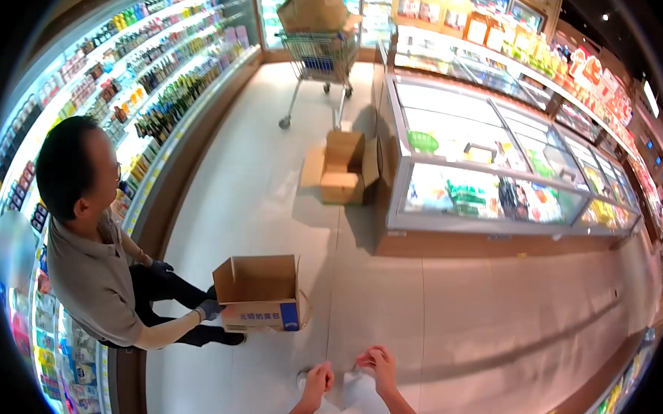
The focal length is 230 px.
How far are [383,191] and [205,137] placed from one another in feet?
6.091

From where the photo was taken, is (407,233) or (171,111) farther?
(171,111)

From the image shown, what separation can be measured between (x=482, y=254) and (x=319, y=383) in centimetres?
143.3

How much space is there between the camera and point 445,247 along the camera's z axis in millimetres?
1218

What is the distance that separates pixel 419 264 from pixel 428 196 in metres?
0.597

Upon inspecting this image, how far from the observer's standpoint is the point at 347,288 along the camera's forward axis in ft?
4.456

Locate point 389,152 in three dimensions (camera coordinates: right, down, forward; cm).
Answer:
(39.2, -37.1, 148.4)

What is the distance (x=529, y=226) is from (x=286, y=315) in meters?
1.533

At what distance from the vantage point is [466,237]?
1165mm

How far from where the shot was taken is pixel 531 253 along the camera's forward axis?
129.5cm

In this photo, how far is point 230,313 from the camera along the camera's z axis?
91.0cm

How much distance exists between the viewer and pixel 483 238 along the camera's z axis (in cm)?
117.5

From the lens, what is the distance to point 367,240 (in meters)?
1.466

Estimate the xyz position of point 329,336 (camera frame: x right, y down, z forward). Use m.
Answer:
(-0.014, 0.770, 1.196)

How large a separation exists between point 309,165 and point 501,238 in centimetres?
141.2

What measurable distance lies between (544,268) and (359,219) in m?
1.870

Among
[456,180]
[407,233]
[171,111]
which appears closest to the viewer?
[456,180]

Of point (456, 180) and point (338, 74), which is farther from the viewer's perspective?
point (338, 74)

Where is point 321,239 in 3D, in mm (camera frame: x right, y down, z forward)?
(-65, 216, 1524)

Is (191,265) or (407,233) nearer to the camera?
(407,233)

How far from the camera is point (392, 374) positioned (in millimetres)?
371

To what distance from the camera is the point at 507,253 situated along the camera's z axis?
4.270 feet

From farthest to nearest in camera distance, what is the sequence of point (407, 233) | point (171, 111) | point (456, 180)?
1. point (171, 111)
2. point (407, 233)
3. point (456, 180)
